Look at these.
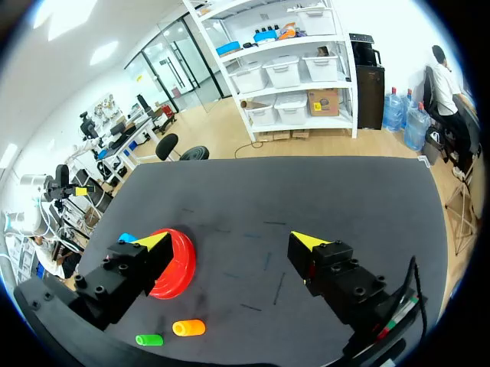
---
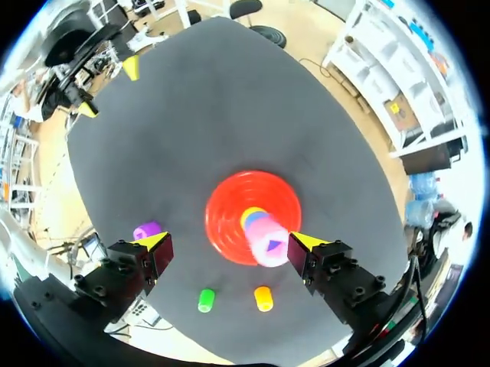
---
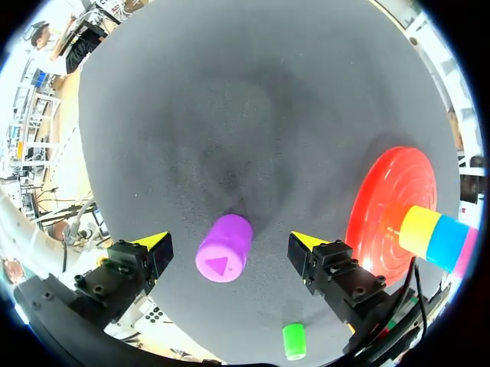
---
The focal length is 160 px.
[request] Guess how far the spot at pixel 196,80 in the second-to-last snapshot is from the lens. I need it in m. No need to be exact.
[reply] 0.3 m
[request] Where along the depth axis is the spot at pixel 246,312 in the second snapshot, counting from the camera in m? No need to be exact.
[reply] 0.3 m
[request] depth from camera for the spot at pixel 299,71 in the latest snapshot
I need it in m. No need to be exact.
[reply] 0.1 m
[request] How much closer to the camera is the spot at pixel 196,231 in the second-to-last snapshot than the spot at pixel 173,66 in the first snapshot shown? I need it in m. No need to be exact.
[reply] 2.8 m
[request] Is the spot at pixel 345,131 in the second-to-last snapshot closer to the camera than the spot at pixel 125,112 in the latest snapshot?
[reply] No
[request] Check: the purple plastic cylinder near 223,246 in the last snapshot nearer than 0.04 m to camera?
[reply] No
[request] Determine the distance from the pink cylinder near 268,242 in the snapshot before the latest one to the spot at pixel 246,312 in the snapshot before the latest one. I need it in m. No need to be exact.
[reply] 0.3 m
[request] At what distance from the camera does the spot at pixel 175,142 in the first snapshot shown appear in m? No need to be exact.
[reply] 1.4 m
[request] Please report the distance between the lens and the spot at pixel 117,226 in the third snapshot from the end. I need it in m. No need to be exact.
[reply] 0.5 m
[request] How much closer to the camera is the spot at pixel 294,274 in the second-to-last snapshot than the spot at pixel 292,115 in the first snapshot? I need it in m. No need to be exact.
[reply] 1.1 m
